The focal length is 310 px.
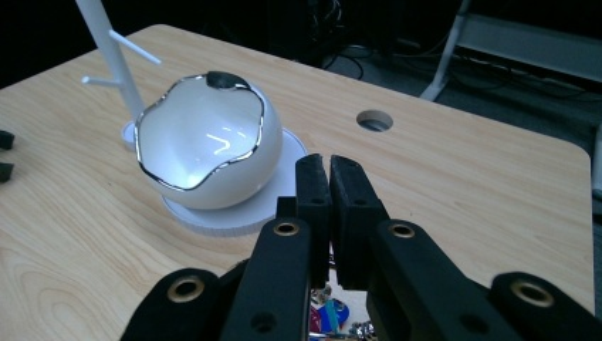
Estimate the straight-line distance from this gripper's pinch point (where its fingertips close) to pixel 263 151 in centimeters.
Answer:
15.3

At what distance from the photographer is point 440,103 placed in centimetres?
159.3

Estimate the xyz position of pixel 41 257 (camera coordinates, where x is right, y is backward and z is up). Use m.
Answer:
(-0.244, -0.289, -0.083)

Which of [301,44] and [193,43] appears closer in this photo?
[193,43]

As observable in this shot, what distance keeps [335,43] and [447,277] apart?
198.0cm

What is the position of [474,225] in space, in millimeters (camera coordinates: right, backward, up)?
(174, -306, -55)

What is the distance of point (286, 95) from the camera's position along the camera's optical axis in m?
0.470

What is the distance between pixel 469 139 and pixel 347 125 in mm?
157

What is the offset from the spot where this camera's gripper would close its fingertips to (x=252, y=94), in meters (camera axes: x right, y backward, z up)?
(-0.052, -0.163, 0.074)

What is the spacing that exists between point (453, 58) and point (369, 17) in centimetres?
58.2

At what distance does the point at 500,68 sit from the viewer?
1771mm

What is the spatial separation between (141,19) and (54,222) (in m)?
1.199

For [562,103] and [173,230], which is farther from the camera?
[562,103]

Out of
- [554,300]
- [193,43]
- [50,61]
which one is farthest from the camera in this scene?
[50,61]

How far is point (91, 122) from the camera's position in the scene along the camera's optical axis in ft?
1.419

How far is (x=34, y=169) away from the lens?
37.0cm

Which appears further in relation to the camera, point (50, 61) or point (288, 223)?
point (50, 61)

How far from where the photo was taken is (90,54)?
1.892 feet

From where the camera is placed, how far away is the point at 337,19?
1846mm

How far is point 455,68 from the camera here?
1.826 m

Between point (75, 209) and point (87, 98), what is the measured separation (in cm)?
23.0

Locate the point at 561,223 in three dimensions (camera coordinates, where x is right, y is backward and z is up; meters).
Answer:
(0.261, -0.306, -0.054)

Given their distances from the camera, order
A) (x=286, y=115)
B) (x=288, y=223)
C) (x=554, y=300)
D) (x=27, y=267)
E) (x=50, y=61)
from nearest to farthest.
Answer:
1. (x=554, y=300)
2. (x=288, y=223)
3. (x=27, y=267)
4. (x=286, y=115)
5. (x=50, y=61)

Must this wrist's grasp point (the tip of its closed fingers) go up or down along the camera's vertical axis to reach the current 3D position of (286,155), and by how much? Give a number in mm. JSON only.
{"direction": "up", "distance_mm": 24}

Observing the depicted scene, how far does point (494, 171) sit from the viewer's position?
0.357 meters

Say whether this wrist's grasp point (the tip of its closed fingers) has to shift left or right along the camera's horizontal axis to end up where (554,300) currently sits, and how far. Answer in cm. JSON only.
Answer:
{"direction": "right", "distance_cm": 3.6}

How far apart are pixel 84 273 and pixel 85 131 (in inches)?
8.91
